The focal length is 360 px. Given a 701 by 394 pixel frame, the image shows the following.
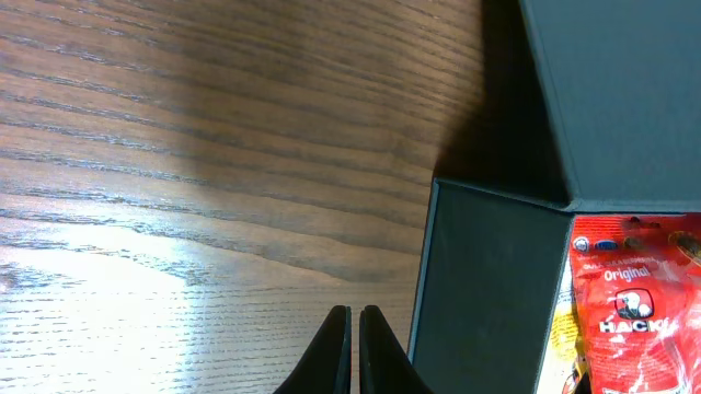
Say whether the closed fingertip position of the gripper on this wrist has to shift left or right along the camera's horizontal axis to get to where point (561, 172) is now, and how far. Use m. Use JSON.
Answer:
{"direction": "right", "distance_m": 0.075}

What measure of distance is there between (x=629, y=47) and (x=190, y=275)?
22.0 cm

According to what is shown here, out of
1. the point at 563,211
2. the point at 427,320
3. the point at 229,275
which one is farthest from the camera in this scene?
the point at 427,320

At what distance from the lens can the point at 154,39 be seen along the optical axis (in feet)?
0.441

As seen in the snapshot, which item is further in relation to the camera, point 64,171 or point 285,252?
point 285,252

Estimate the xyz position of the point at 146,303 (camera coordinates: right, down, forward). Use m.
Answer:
(-0.090, 0.046, 0.153)

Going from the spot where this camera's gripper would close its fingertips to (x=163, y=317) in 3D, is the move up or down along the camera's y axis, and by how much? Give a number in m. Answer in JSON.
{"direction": "down", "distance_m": 0.020}

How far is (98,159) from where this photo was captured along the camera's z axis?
135mm

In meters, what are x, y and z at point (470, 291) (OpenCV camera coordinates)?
(0.058, 0.047, 0.176)

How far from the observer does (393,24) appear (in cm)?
17.0

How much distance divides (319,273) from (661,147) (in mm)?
160

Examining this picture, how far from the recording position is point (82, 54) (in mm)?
127

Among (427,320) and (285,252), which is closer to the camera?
(285,252)

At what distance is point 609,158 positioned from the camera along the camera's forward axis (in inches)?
5.22

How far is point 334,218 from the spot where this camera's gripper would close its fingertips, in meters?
0.087

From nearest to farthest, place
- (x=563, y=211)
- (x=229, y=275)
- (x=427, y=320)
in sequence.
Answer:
(x=563, y=211) → (x=229, y=275) → (x=427, y=320)

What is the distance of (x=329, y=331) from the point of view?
0.076 m

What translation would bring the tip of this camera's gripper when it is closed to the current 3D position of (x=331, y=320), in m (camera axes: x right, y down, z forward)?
(-0.004, -0.005, -0.012)

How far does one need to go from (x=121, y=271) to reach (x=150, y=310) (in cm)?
2.1

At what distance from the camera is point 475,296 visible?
0.172m

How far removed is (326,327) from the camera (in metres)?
0.078

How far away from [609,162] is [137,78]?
7.14 inches

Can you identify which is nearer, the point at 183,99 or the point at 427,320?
the point at 183,99

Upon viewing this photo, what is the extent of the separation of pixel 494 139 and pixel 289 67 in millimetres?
125

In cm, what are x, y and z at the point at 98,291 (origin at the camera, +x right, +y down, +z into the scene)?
(-10.5, 3.9, 14.4)

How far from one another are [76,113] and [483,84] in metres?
0.190

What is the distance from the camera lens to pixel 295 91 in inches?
6.24
